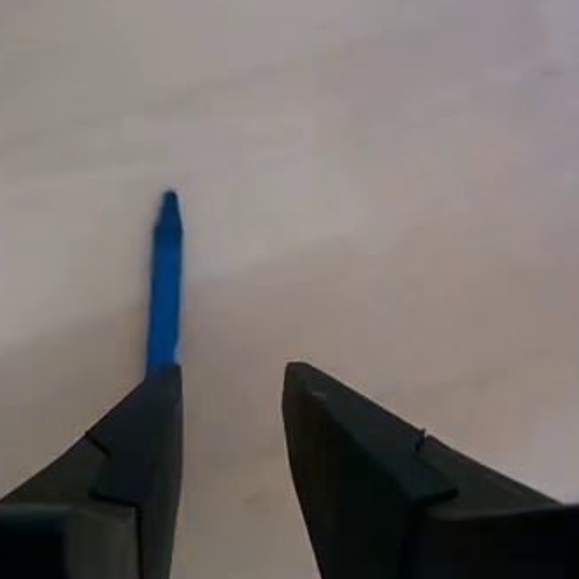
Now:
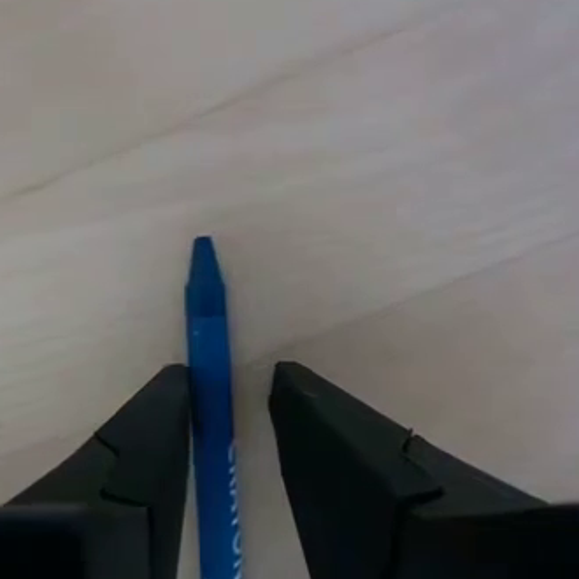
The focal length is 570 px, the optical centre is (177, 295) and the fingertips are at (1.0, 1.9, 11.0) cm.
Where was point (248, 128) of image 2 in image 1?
[204, 118]
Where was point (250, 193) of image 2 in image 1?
[204, 165]
